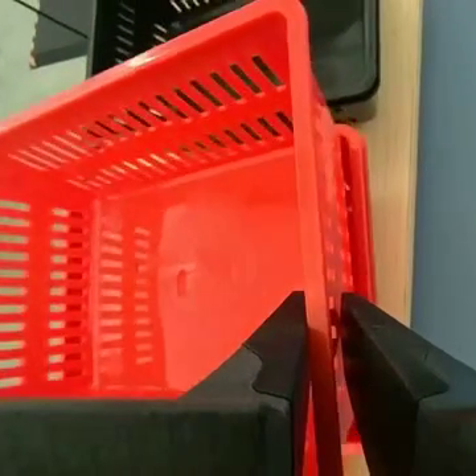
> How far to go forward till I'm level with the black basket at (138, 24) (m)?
0.173 metres from the fingertips.
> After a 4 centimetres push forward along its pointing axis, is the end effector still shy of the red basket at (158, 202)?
yes
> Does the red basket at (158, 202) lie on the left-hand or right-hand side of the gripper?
I'd say left.
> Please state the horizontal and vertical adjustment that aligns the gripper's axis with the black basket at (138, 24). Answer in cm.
To center the black basket at (138, 24) on the tool axis, the gripper moves 9.5 centimetres left and 9.0 centimetres up.
